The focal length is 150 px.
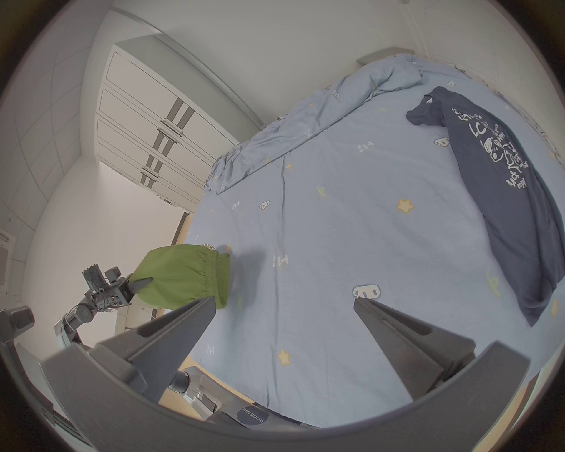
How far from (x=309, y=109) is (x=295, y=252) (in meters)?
0.69

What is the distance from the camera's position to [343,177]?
1.327ft

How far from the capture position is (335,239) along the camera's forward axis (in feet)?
1.12

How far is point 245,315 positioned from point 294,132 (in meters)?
0.76

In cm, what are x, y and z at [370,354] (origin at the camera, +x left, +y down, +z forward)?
(-15.3, 22.3, 19.0)

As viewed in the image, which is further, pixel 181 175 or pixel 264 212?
pixel 181 175

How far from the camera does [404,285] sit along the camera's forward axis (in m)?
0.21

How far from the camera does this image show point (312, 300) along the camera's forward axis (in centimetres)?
30.9

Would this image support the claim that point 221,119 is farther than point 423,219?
Yes

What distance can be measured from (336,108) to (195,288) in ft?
2.71

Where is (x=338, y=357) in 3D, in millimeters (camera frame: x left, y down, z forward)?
(-105, 245, 219)

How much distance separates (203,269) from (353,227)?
1.285ft

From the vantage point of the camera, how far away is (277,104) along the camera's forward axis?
1.32 m

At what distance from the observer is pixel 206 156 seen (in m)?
1.34

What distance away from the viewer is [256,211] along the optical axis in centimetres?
59.5

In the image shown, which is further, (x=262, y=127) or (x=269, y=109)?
(x=262, y=127)

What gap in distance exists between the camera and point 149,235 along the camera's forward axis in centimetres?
265.2

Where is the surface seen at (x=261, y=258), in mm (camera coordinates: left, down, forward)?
(64, 100, 460)

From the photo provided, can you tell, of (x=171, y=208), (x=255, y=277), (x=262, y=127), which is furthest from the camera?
(x=171, y=208)

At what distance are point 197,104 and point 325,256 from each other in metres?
1.39

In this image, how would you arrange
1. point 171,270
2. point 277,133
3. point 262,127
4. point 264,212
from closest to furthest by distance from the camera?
point 171,270 < point 264,212 < point 277,133 < point 262,127

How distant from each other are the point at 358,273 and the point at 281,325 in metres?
0.21

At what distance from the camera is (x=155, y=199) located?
2.86m
